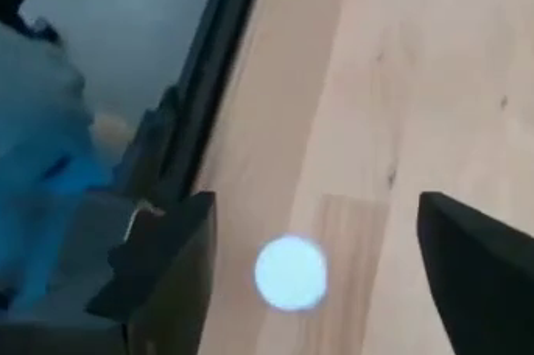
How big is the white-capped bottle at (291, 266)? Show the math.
True size ≈ 2.6 cm
Opposite edges: (291, 235), (291, 310)
Size in the image = 310 − 235 = 75 px
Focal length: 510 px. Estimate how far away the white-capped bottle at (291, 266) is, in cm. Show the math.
Distance from the camera = focal length × true size ÷ size in the image = 510 × 2.6 ÷ 75 = 17.7 cm
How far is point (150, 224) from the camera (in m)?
0.217
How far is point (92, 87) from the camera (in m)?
1.143
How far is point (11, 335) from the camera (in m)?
0.036
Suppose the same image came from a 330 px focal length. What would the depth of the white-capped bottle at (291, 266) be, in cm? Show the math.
Distance from the camera = focal length × true size ÷ size in the image = 330 × 2.6 ÷ 75 = 11.4 cm
